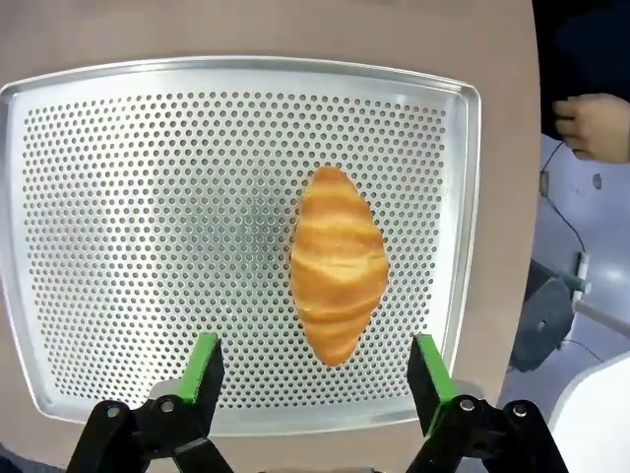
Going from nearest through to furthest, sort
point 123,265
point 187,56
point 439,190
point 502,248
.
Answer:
point 187,56 → point 123,265 → point 439,190 → point 502,248

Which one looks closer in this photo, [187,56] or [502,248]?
[187,56]

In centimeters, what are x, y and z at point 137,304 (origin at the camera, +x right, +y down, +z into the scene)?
(-14.1, 4.8, 25.4)

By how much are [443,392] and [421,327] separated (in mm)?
206

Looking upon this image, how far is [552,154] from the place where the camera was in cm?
128.5

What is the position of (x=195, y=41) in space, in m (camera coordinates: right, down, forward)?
(-0.089, -0.149, 0.224)

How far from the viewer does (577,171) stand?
132.4 cm

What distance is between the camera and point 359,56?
245 mm

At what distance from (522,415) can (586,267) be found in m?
1.78

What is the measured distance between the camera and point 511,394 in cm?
147.2

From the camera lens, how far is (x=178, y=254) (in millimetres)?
251

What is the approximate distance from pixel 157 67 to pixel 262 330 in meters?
0.22

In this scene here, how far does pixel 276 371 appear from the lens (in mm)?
282

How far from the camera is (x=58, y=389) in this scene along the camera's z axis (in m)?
0.25

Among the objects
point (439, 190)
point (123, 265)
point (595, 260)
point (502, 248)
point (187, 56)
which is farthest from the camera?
point (595, 260)

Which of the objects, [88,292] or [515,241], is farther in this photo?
[515,241]

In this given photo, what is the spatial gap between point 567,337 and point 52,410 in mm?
1998

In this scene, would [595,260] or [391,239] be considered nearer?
[391,239]

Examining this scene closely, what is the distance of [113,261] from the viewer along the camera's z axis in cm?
24.5

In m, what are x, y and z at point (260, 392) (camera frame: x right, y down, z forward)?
(-0.048, 0.128, 0.285)

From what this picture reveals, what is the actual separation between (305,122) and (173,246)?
133 mm

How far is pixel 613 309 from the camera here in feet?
5.12

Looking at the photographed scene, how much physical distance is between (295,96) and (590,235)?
1812 mm
